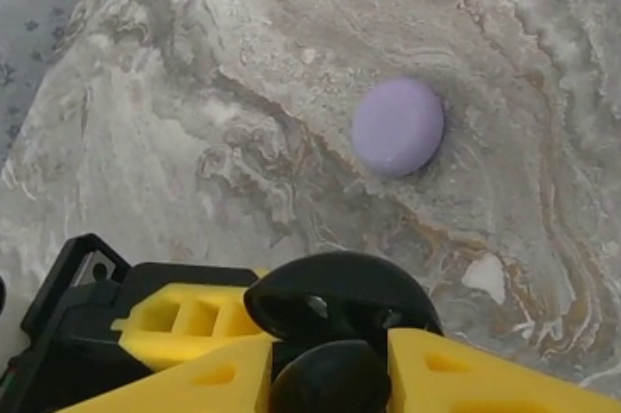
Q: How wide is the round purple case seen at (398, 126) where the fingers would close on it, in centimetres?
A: 4.7 centimetres
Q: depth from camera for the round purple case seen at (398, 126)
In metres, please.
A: 0.318 metres
